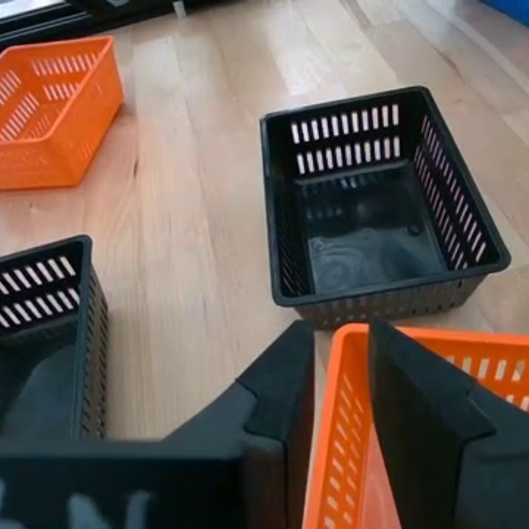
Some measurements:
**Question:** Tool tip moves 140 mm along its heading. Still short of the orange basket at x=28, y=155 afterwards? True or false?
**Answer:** True.

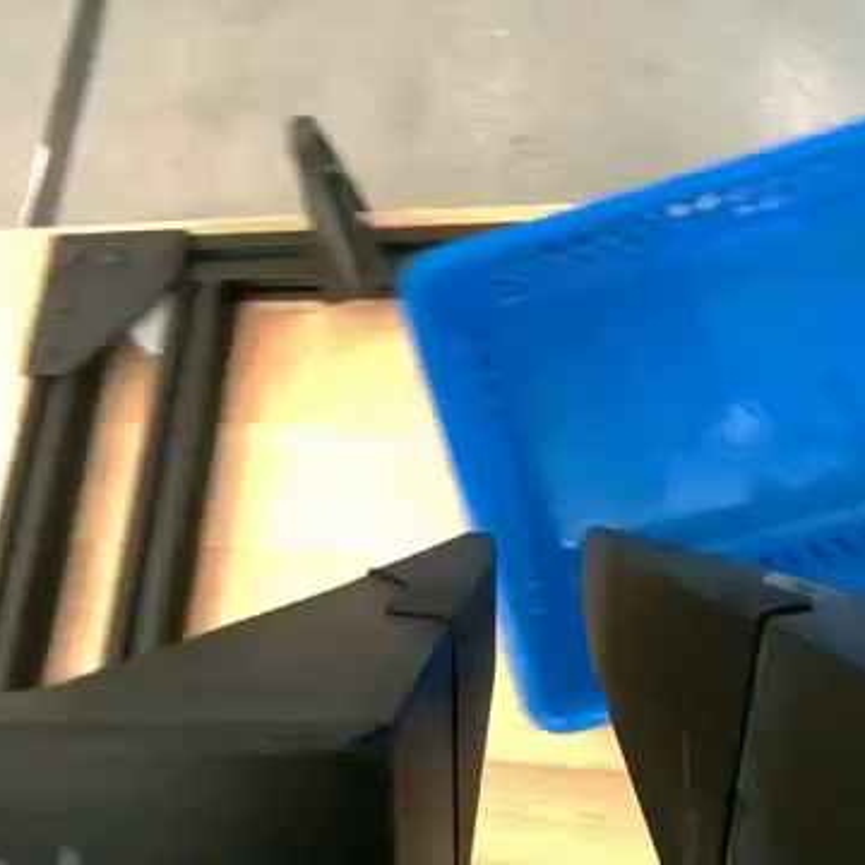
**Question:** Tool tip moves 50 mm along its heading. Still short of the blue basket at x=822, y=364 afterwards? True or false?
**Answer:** True.

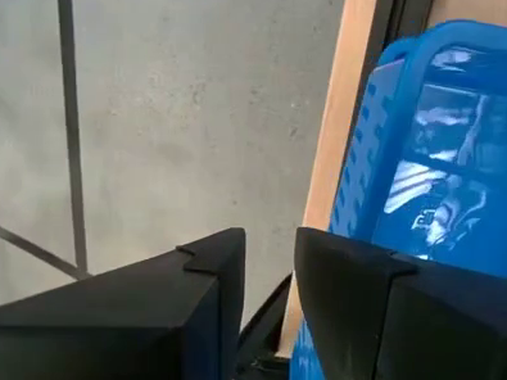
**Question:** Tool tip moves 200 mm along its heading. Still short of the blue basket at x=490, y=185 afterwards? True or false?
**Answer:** False.

